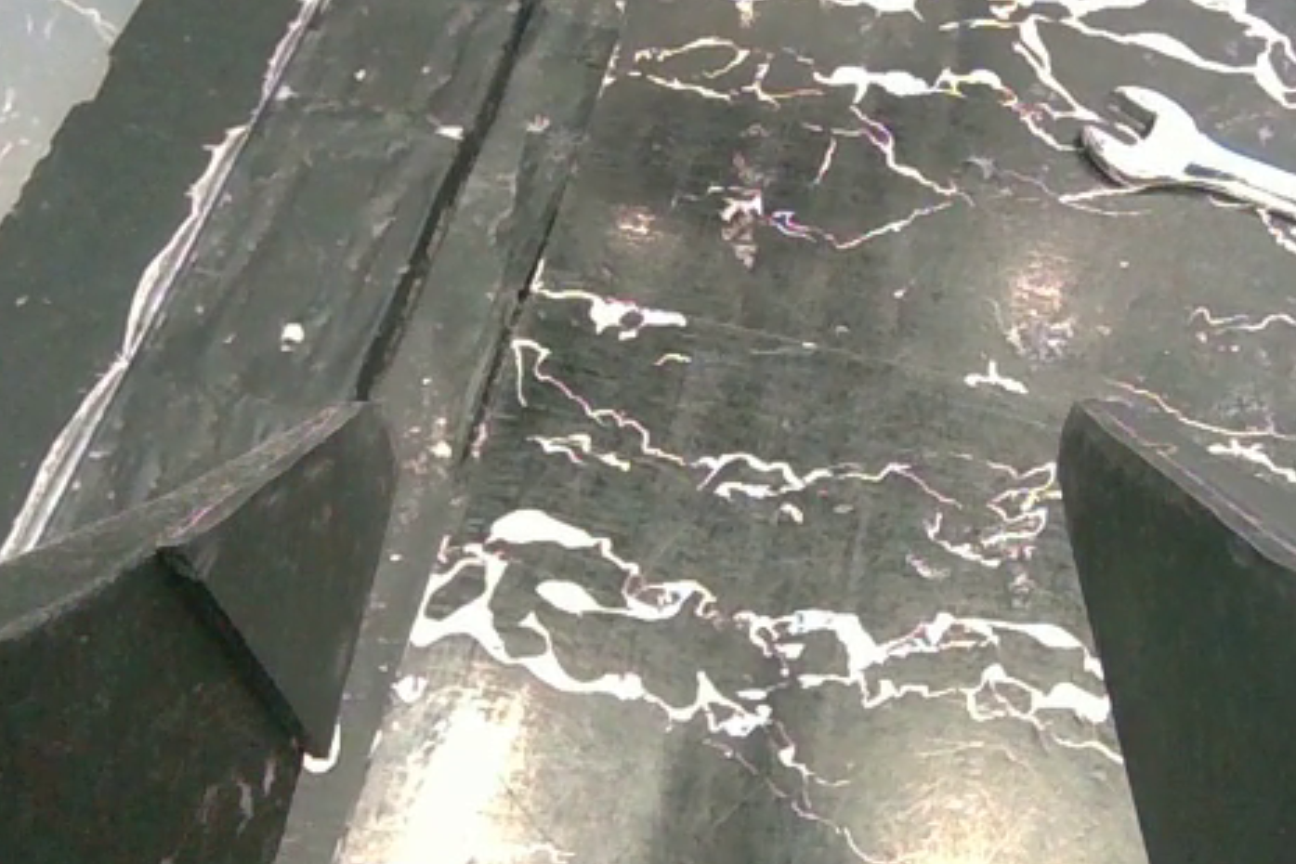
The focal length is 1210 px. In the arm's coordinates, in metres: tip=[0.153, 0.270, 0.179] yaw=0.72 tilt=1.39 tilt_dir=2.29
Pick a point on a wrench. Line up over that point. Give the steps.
Wrench: at (1160, 160)
Spot straight below the gripper: (703, 683)
Gap right in the image ≈ 0.136 m
Gap up in the image ≈ 0.148 m
Image right, in the arm's axes = (cos(yaw), sin(yaw)) = (cos(0.72), sin(0.72)) = (0.752, 0.659)
Image up, in the arm's axes = (-sin(yaw), cos(yaw)) = (-0.659, 0.752)
Move = gap right · image right + gap up · image up = 0.136 · (0.752, 0.659) + 0.148 · (-0.659, 0.752) = (0.005, 0.201) m
New position = tip + move = (0.153, 0.270) + (0.005, 0.201) = (0.158, 0.471) m
Length of the move = √(0.005² + 0.201²) = 0.201 m
Already lined up (within 0.02 m)? 0.201 ≥ 0.02, so no
